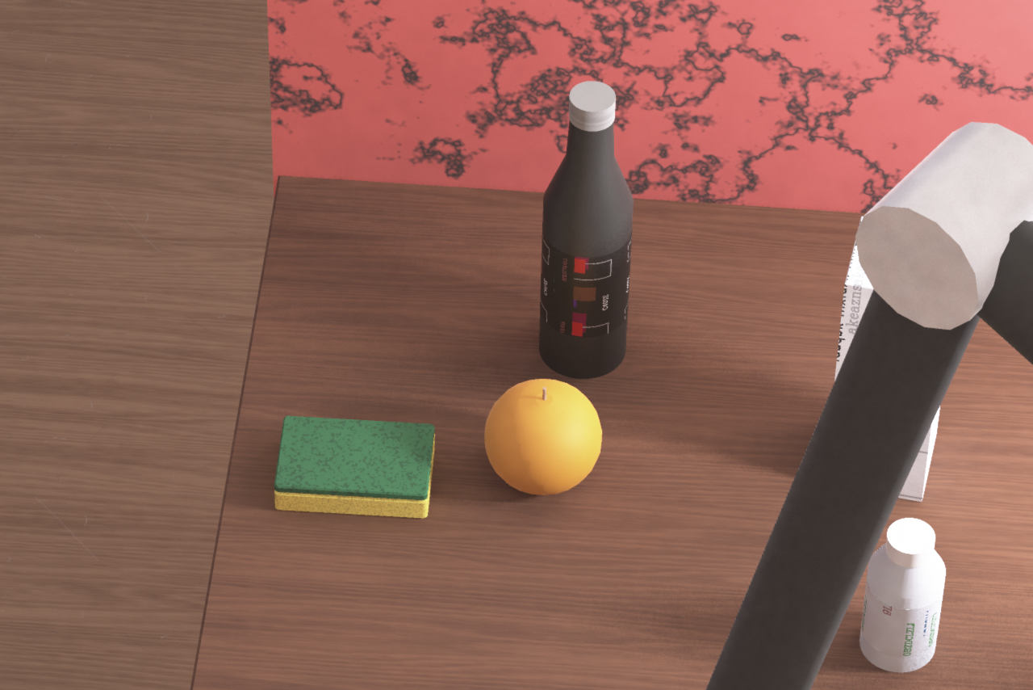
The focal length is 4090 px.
Operator: Point (915, 540) is how far from the camera? (in m) No need to be exact.
Robot: 2.6
Operator: Report the depth value at the sponge near (354, 467). (in m) No need to be exact.
Robot: 2.7
Operator: closest to cam between point (224, 25) and the bottle near (586, 245)?
Robot: bottle near (586, 245)
Operator: Along the viewing direction, how far away is point (162, 227)? (in m) No need to be exact.
Robot: 3.9
Operator: Give the depth of point (353, 461) relative to the camera. (in m) No need to be exact.
Robot: 2.7
Operator: What's the z-distance of point (848, 338) from the camera? (in m) No need to be exact.
Robot: 2.6
